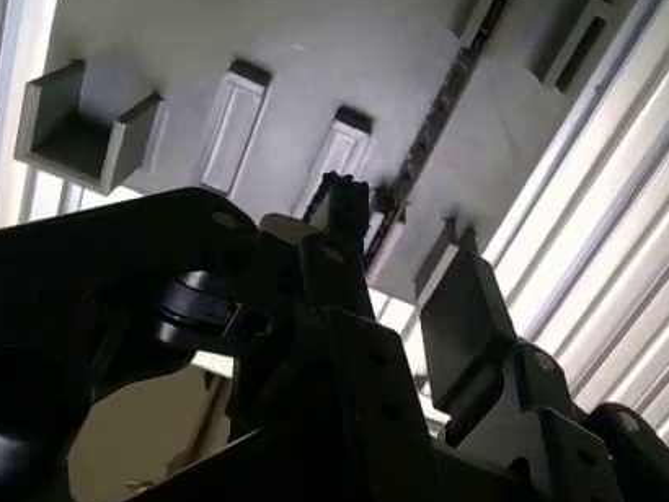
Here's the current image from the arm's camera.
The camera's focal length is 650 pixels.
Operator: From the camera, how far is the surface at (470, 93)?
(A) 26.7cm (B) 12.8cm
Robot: (A) 26.7cm
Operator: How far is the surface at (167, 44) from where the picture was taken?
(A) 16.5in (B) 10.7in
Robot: (B) 10.7in
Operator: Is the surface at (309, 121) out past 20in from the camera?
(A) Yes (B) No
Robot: (B) No
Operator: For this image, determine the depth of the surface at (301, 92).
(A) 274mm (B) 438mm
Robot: (A) 274mm
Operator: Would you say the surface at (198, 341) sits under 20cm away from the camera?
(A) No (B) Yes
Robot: (B) Yes
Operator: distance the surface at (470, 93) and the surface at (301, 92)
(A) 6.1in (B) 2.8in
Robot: (B) 2.8in
